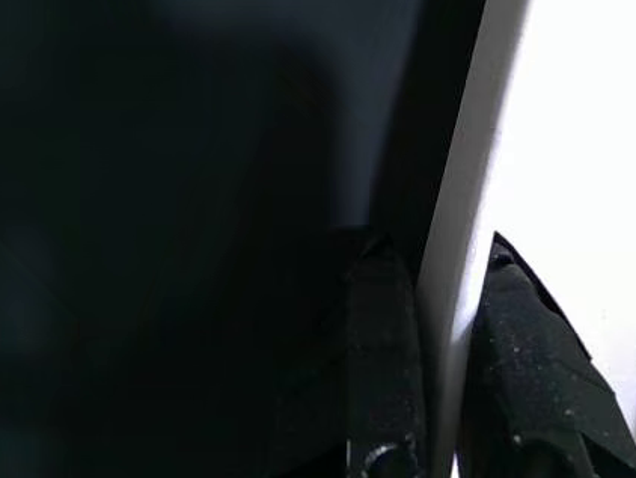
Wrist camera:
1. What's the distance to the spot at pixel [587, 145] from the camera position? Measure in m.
0.112 m.
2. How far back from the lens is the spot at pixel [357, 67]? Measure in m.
0.096 m.
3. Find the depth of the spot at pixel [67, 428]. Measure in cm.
10.7 cm.
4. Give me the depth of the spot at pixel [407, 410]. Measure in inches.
2.5 in.
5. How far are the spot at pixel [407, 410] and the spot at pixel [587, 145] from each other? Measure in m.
0.074 m.
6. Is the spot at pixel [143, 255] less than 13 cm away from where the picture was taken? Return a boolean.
True
